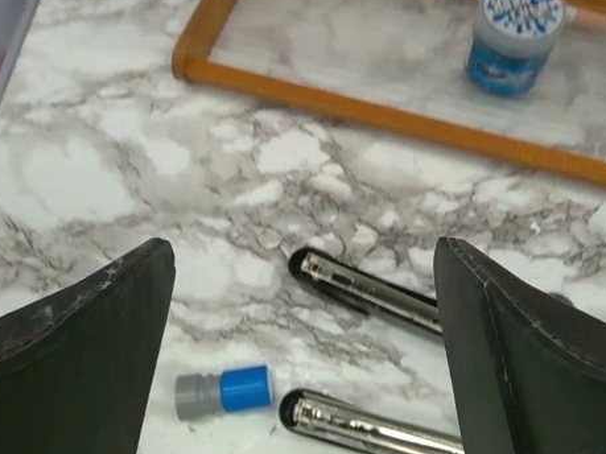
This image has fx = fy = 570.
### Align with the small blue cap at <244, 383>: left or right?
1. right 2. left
2

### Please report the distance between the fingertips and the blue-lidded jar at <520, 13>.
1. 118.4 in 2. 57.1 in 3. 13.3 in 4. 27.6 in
3

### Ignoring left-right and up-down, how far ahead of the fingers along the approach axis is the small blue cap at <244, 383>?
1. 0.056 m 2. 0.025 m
1

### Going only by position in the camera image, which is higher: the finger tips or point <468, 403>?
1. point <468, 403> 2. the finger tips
2

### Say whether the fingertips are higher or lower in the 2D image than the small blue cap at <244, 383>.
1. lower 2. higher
2

